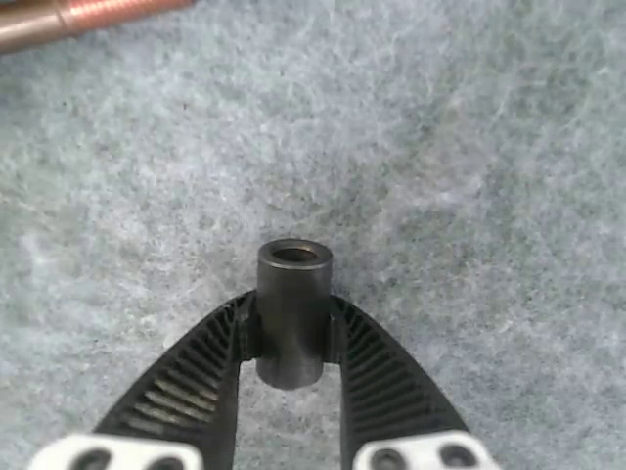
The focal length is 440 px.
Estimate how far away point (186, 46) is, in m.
0.11
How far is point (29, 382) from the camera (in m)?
0.14
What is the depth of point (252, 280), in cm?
13.0
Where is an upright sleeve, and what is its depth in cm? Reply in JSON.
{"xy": [294, 279], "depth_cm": 10.6}
